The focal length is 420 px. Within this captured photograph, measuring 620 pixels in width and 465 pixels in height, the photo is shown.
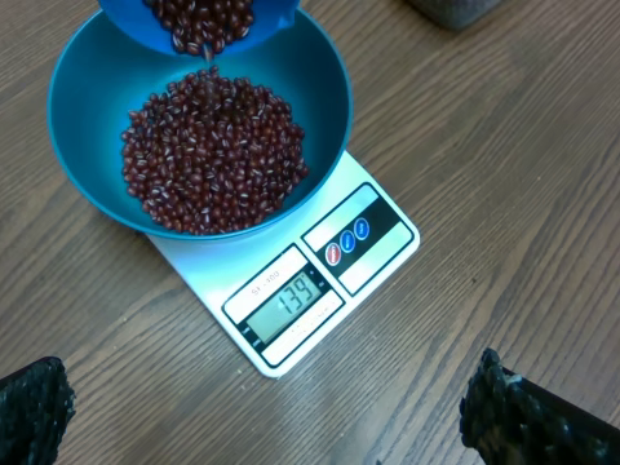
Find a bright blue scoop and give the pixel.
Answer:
[124, 16]

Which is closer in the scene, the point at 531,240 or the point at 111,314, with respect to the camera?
the point at 111,314

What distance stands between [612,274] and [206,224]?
316 millimetres

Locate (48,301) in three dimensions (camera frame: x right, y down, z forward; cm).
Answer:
(-18.3, 4.8, 27.8)

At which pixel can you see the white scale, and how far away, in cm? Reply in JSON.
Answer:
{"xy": [379, 252], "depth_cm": 30.5}

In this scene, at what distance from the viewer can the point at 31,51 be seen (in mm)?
333

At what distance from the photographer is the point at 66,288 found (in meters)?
0.28

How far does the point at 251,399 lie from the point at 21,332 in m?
0.16

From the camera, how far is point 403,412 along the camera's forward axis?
29.2 cm

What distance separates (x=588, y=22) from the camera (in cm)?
42.1

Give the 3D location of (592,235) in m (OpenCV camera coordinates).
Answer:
(0.225, 0.003, 0.353)

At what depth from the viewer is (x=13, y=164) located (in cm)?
30.3

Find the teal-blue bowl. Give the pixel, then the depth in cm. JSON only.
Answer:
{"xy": [88, 105], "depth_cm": 24.8}

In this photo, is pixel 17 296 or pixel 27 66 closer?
pixel 17 296

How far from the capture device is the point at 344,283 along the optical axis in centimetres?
29.6

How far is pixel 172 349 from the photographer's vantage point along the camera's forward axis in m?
0.28

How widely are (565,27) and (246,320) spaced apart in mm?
405

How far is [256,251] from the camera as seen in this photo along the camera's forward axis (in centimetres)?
29.0

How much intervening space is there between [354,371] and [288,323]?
5.9cm
